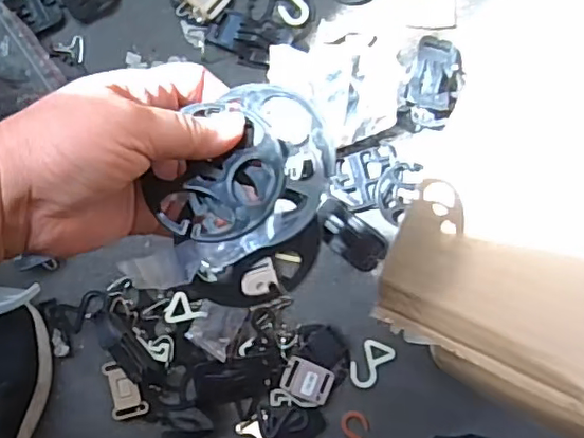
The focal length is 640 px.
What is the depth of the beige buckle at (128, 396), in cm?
53.6
